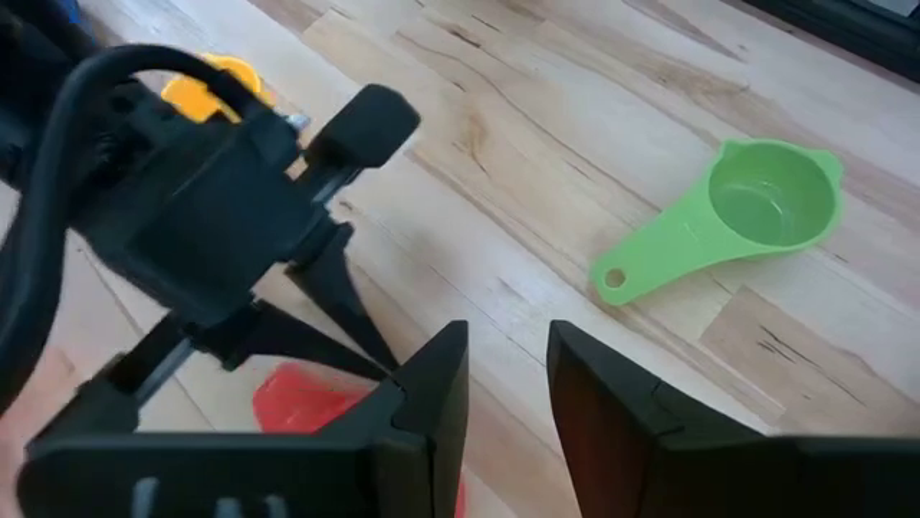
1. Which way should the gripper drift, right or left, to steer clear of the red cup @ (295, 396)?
right
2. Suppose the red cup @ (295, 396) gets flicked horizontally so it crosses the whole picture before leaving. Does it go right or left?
right
